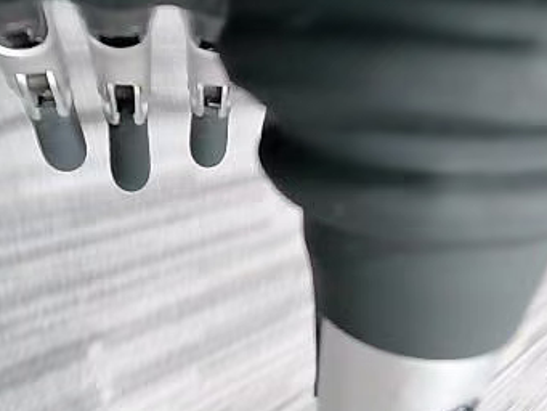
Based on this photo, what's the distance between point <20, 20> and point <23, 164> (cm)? 47.8 cm
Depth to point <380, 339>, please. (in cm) 7.4 cm
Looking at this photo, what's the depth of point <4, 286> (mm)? 487 mm
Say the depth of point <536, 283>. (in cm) 7.8 cm
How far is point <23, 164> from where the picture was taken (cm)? 50.9 cm
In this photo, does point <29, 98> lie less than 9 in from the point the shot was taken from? Yes
